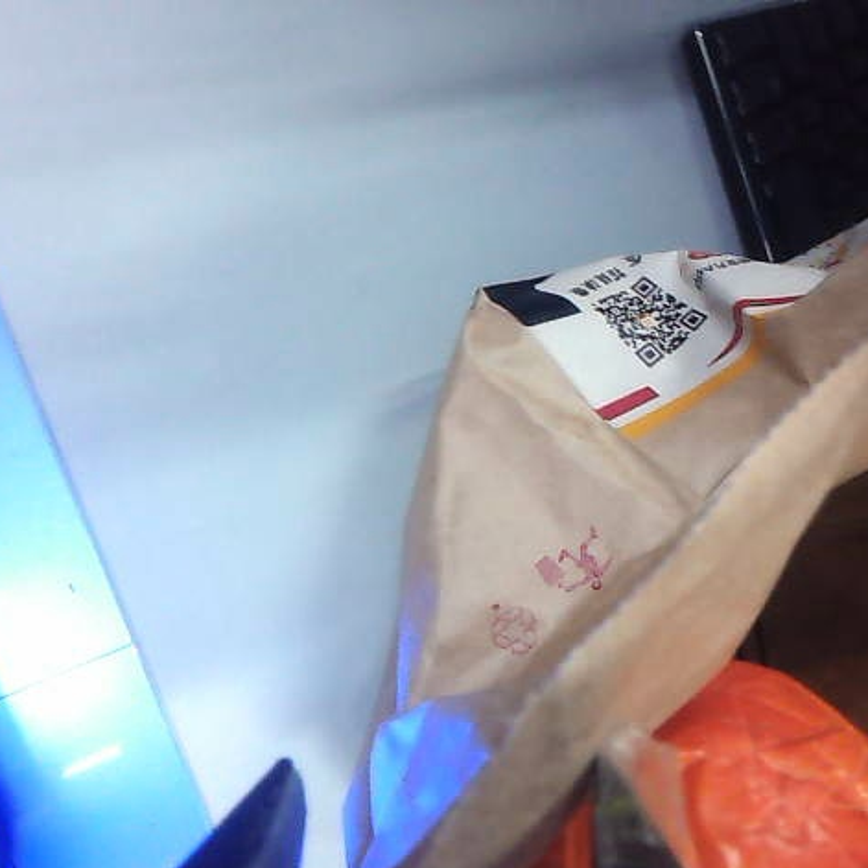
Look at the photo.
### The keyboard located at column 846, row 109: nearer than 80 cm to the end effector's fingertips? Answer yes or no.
yes

